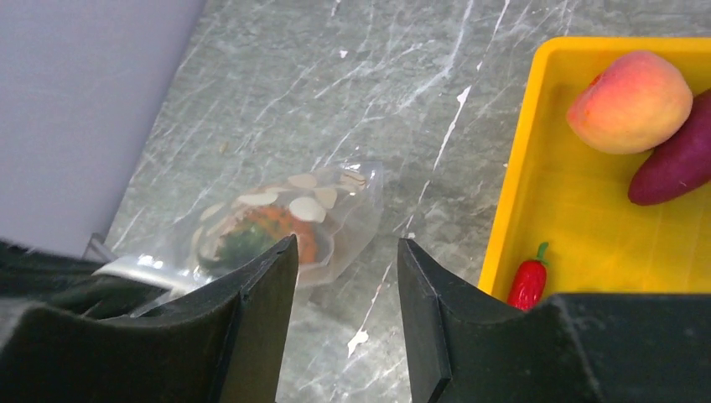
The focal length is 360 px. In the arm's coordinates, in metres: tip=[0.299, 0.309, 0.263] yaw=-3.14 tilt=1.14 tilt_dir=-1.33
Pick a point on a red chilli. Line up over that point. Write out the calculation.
Red chilli: pixel (529, 280)
Where the gripper would land: (469, 265)
Gap right in the image ≈ 0.056 m
Gap up in the image ≈ -0.015 m
Image right, in the arm's axes = (cos(yaw), sin(yaw)) = (cos(-3.14), sin(-3.14)) = (-1.000, -0.002)
Image up, in the arm's axes = (-sin(yaw), cos(yaw)) = (0.002, -1.000)
Move = gap right * image right + gap up * image up = 0.056 * (-1.000, -0.002) + (-0.015) * (0.002, -1.000) = (-0.056, 0.015) m
Goal = tip + move = (0.299, 0.309) + (-0.056, 0.015) = (0.243, 0.324) m
Length of the move = sqrt((-0.056)^2 + 0.015^2) = 0.058 m
Already lined up (within 0.02 m)? 0.058 >= 0.02, so no
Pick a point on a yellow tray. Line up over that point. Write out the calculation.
Yellow tray: pixel (628, 248)
Where the gripper would land: (469, 265)
Gap right in the image ≈ 0.136 m
Gap up in the image ≈ 0.013 m
Image right, in the arm's axes = (cos(yaw), sin(yaw)) = (cos(-3.14), sin(-3.14)) = (-1.000, -0.002)
Image up, in the arm's axes = (-sin(yaw), cos(yaw)) = (0.002, -1.000)
Move = gap right * image right + gap up * image up = 0.136 * (-1.000, -0.002) + 0.013 * (0.002, -1.000) = (-0.136, -0.013) m
Goal = tip + move = (0.299, 0.309) + (-0.136, -0.013) = (0.163, 0.296) m
Length of the move = sqrt((-0.136)^2 + (-0.013)^2) = 0.137 m
Already lined up (within 0.02 m)? 0.137 >= 0.02, so no
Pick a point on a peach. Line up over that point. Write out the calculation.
Peach: pixel (630, 109)
Where the gripper would land: (469, 265)
Gap right in the image ≈ 0.137 m
Gap up in the image ≈ 0.107 m
Image right, in the arm's axes = (cos(yaw), sin(yaw)) = (cos(-3.14), sin(-3.14)) = (-1.000, -0.002)
Image up, in the arm's axes = (-sin(yaw), cos(yaw)) = (0.002, -1.000)
Move = gap right * image right + gap up * image up = 0.137 * (-1.000, -0.002) + 0.107 * (0.002, -1.000) = (-0.137, -0.107) m
Goal = tip + move = (0.299, 0.309) + (-0.137, -0.107) = (0.162, 0.202) m
Length of the move = sqrt((-0.137)^2 + (-0.107)^2) = 0.174 m
Already lined up (within 0.02 m)? 0.174 >= 0.02, so no
